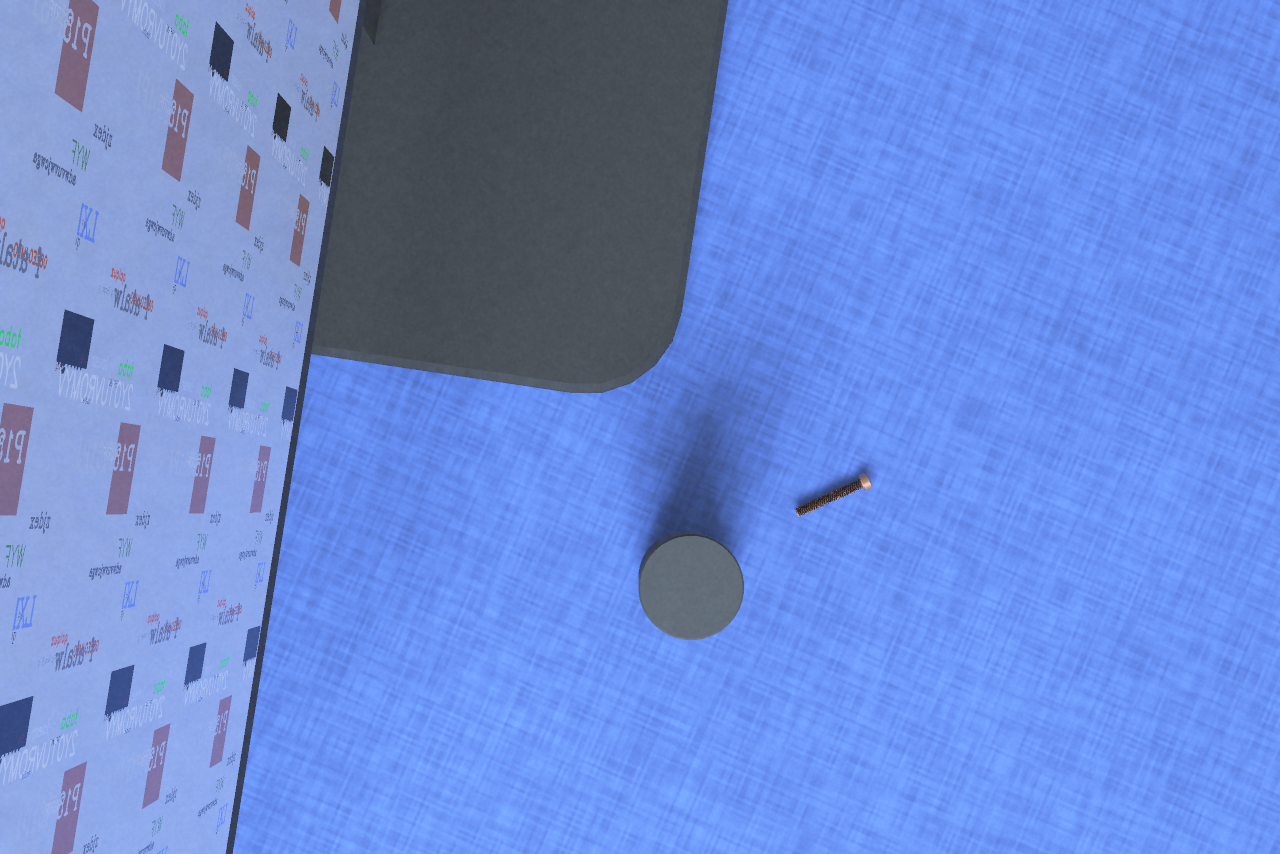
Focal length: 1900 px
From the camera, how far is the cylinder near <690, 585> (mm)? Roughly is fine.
It's roughly 444 mm from the lens.
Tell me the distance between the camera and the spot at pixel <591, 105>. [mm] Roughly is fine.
501 mm.
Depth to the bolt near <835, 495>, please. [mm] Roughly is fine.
The bolt near <835, 495> sits about 504 mm away.
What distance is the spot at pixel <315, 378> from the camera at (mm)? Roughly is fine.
Its depth is about 508 mm.
